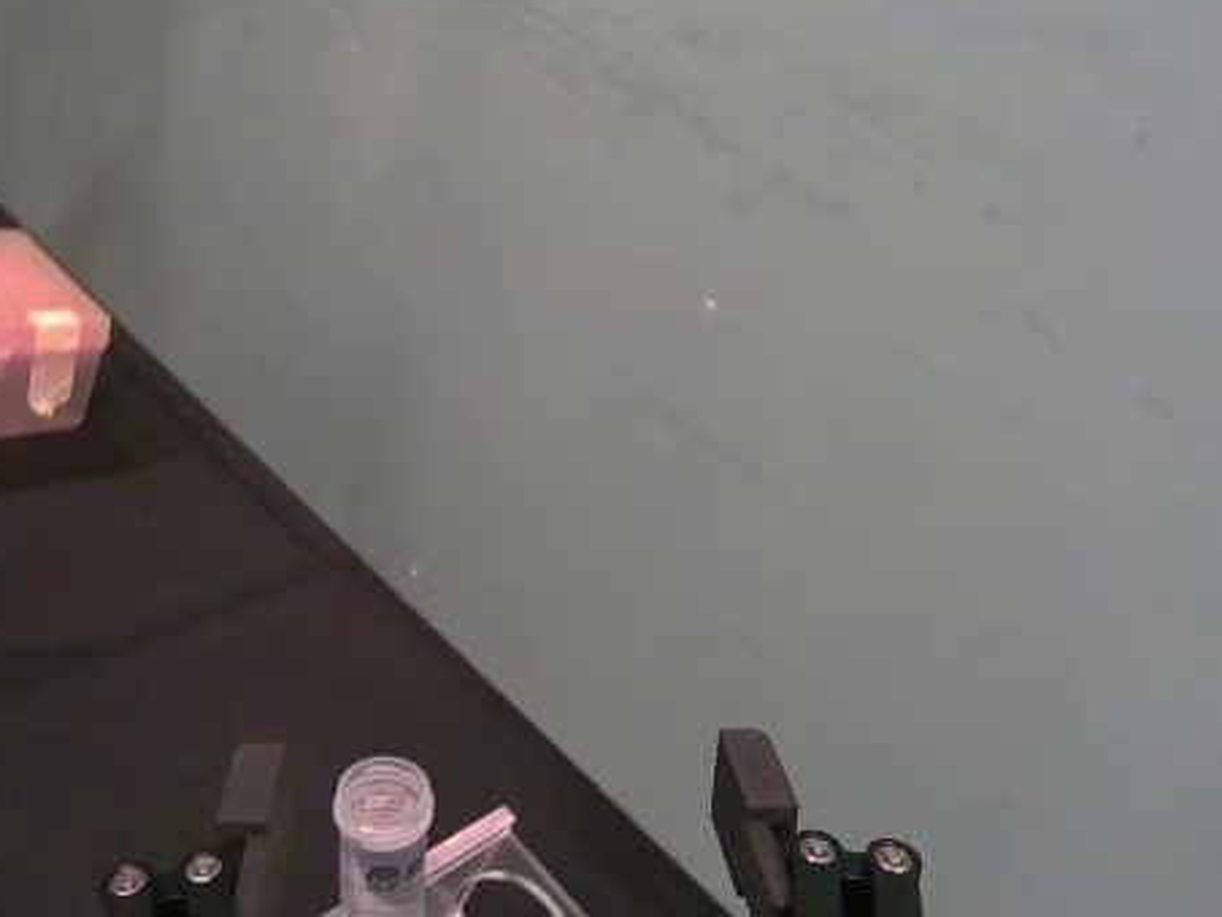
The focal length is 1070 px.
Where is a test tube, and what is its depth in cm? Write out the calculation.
Position in the image: (385, 804)
Endpoints: (341, 887), (423, 887)
Apparent size = 423 - 341 = 82 px
Real size ≈ 1.5 cm
Depth = focal length · real size / apparent size = 1070 · 1.5 / 82 = 19.6 cm
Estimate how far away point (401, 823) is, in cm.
19.3
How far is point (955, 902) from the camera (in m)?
0.674
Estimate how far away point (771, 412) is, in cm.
70.8
